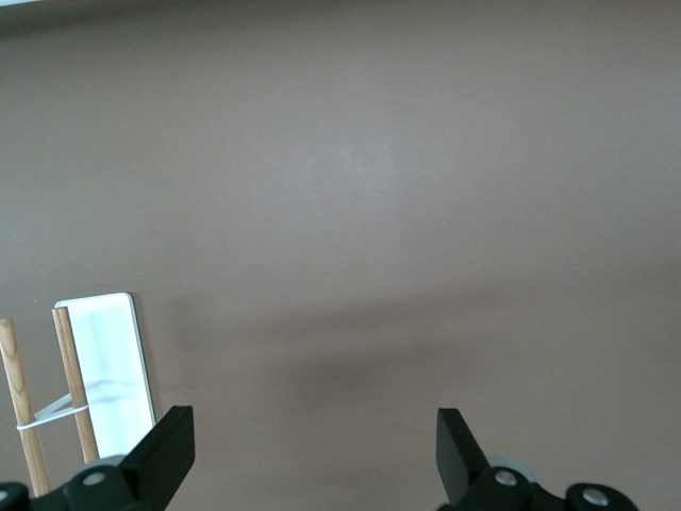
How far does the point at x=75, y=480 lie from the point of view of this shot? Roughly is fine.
10 cm from the camera.
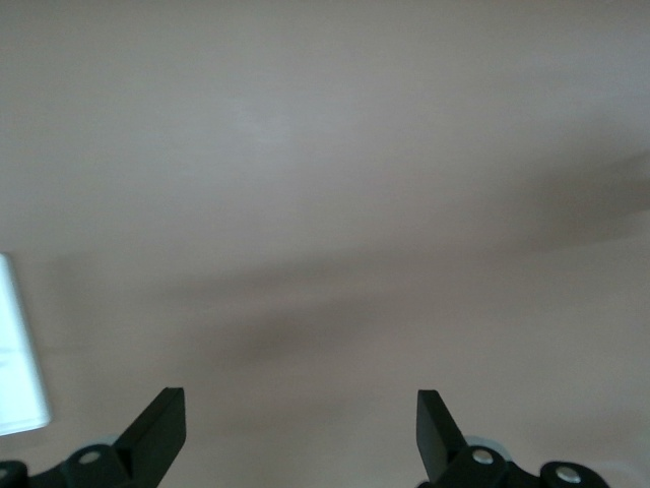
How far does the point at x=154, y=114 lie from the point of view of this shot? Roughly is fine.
49 cm from the camera.
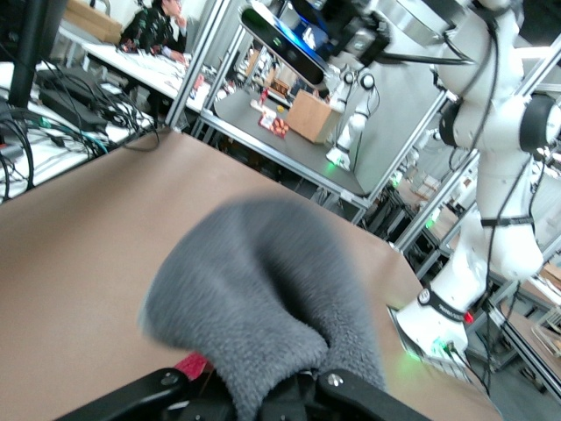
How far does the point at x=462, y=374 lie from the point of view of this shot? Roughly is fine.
101 cm from the camera.
